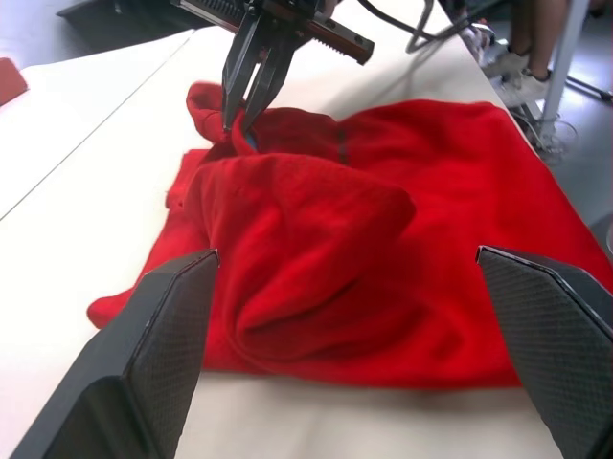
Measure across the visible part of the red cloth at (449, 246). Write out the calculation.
Real size ~ 22.5 cm
Endpoints: (165, 226), (605, 257)
Size in pixels = sqrt((605 - 165)**2 + (257 - 226)**2) = 441 px
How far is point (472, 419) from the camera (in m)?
0.125
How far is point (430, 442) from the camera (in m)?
0.122
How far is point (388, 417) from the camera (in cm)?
13.0
